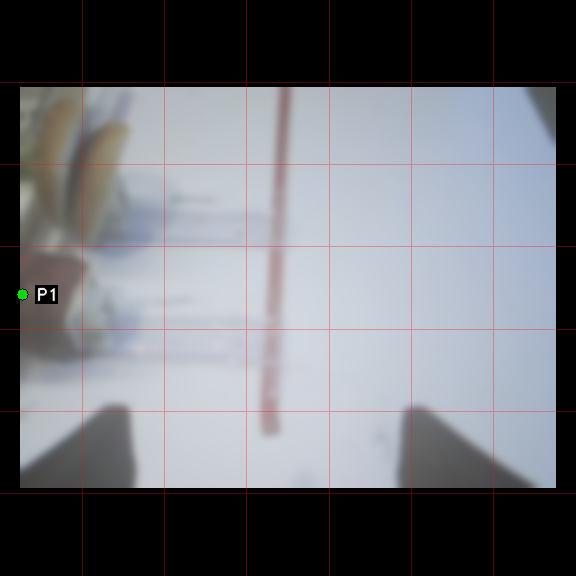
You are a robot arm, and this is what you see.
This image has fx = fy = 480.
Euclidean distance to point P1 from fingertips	22.3 centimeters
